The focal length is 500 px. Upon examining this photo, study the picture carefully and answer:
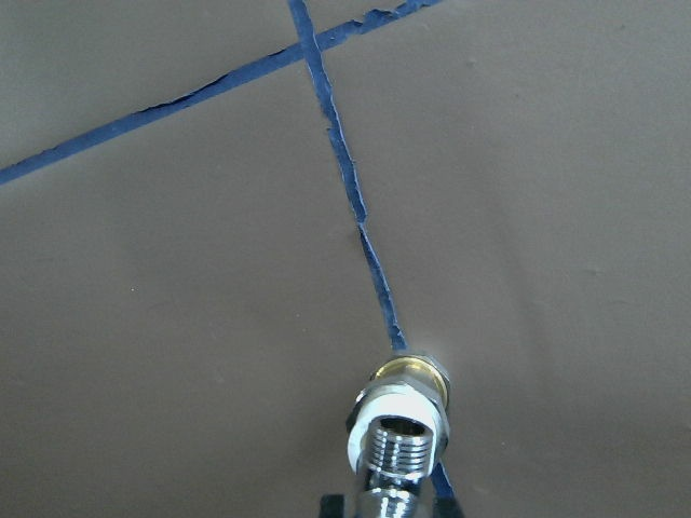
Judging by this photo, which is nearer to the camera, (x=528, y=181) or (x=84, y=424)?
(x=528, y=181)

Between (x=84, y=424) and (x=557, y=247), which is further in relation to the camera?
(x=84, y=424)

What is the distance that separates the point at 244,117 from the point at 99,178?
0.106 meters

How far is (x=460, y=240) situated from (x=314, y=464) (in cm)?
15.8

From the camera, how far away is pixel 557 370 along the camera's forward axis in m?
0.265

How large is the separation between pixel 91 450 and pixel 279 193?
0.707 feet

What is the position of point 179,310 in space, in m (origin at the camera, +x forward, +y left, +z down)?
(0.312, 0.104, 0.033)

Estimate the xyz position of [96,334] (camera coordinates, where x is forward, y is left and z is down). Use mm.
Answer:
(327, 164, 50)

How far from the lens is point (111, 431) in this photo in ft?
1.077

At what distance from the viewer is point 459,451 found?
0.916 ft

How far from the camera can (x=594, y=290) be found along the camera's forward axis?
259mm

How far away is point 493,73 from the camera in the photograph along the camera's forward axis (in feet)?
0.865

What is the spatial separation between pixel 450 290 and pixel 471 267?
1.7 centimetres

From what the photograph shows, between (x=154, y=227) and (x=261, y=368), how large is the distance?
111 mm

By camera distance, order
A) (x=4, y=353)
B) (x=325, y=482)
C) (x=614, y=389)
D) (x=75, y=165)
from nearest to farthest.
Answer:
(x=614, y=389) < (x=325, y=482) < (x=75, y=165) < (x=4, y=353)

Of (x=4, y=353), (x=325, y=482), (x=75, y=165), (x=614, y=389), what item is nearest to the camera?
(x=614, y=389)

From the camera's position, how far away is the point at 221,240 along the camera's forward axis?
0.303 m

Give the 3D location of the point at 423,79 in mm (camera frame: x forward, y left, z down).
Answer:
(272, -42, -97)

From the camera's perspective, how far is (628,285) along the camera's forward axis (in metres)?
0.255

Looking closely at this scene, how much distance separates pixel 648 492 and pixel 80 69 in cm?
41.2

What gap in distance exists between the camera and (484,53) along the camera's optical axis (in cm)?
26.4

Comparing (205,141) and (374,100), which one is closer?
(374,100)

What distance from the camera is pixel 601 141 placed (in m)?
0.254
